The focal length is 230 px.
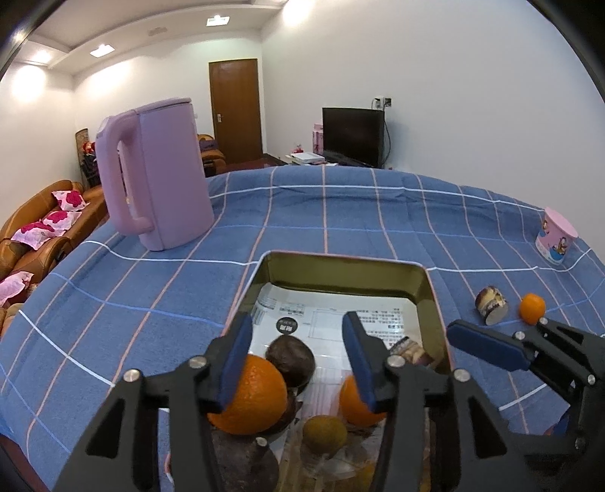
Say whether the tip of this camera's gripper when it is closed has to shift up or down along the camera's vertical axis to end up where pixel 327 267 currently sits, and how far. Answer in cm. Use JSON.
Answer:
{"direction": "up", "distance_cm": 2.7}

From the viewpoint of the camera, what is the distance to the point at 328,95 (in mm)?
1881

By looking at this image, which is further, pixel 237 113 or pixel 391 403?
pixel 237 113

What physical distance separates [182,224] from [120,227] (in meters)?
0.099

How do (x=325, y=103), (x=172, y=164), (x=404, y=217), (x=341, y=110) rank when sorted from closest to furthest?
(x=172, y=164) → (x=404, y=217) → (x=341, y=110) → (x=325, y=103)

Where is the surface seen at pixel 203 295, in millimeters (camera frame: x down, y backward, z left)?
(38, -225, 96)

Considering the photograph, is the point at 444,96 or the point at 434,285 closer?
the point at 434,285

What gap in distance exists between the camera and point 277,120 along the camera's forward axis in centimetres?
320.5

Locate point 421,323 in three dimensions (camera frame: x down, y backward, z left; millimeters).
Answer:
(57, -178, -111)

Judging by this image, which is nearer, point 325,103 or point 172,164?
point 172,164

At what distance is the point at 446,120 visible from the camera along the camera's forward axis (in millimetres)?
940

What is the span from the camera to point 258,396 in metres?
0.089

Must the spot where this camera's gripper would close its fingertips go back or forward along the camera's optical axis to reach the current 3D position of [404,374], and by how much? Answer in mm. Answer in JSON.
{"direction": "back", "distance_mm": 65}

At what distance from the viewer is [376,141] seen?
1.383m

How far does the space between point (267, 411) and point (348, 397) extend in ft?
0.183

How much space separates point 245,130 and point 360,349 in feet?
14.537

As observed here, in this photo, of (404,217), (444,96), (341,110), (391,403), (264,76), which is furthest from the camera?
(264,76)

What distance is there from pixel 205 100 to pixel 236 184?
398.9 cm

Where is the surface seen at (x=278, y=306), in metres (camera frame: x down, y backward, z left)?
(0.044, -0.212, 0.016)

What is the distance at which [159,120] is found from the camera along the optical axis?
0.219m

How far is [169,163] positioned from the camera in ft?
0.848

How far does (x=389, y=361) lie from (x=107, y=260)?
381 millimetres

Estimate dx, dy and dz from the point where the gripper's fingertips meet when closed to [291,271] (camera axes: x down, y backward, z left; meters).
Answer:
(-0.022, -0.091, 0.004)

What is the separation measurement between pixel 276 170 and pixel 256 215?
9.7 cm

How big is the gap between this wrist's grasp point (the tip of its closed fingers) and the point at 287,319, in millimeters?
73

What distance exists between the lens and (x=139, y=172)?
23.6cm

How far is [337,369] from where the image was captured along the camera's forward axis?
0.160m
